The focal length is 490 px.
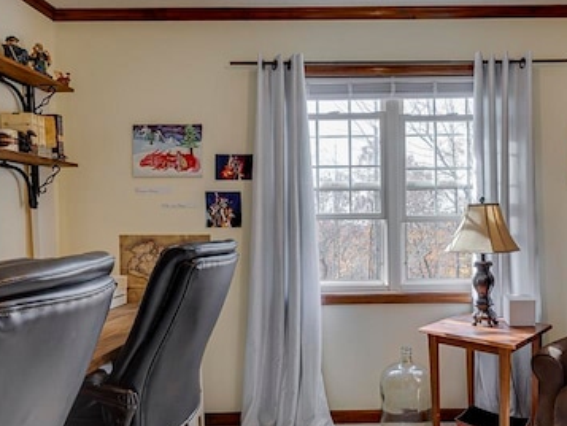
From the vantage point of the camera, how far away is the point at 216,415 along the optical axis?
9.53ft

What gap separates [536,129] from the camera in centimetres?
271

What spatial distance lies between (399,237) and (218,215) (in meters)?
1.08

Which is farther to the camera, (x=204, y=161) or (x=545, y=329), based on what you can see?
(x=204, y=161)

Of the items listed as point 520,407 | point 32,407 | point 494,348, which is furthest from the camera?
point 520,407

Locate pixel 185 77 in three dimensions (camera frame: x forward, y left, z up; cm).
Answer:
(304, 55, 79)

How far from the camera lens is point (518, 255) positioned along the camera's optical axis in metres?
2.56

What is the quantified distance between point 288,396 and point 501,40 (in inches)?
94.2

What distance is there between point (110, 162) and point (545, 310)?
271cm

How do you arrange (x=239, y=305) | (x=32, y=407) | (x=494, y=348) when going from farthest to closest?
1. (x=239, y=305)
2. (x=494, y=348)
3. (x=32, y=407)

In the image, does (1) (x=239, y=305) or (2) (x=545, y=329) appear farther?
(1) (x=239, y=305)

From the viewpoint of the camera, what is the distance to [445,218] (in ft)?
9.23

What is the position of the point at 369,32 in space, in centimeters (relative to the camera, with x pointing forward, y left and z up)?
(289, -52, 105)

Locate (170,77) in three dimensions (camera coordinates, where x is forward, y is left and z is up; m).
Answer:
(3.06, 0.64, 0.79)

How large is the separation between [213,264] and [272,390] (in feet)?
4.40

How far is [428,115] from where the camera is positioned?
2.86 meters

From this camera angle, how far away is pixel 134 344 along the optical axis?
164cm

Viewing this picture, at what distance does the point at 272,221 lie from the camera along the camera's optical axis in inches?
111

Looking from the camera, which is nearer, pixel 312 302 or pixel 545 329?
pixel 545 329

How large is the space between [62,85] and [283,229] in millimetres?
1405

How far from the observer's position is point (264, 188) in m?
2.83

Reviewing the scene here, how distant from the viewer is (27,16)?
9.71 ft

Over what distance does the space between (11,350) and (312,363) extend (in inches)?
82.8
